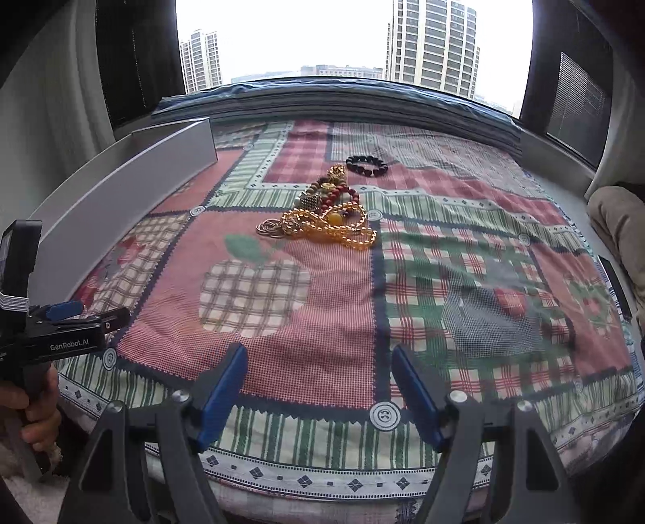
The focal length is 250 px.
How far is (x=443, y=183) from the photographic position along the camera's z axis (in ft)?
1.190

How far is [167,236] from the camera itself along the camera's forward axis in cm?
29.0

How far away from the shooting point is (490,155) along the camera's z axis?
1.604ft

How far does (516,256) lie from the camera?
10.24 inches

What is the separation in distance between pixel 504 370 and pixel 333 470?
0.169 metres

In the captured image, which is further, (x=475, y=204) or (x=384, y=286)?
(x=475, y=204)

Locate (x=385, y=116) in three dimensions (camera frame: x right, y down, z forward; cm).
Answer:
(18.0, -44.0, 54.9)

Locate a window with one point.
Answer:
(323,40)

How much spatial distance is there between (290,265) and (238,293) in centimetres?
6.0

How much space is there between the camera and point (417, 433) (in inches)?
5.64

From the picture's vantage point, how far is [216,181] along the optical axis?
382mm

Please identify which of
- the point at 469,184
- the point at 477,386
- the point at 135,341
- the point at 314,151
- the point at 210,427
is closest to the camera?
the point at 210,427

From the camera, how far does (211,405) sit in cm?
7.1

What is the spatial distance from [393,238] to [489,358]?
16.8 cm

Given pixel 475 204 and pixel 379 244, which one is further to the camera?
pixel 475 204

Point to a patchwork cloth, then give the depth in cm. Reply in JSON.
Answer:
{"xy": [282, 323], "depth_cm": 20.5}

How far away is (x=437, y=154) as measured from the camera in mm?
441

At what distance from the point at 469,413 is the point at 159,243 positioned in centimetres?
35.4

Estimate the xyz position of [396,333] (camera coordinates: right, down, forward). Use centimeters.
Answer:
(6.6, 4.6, 19.7)
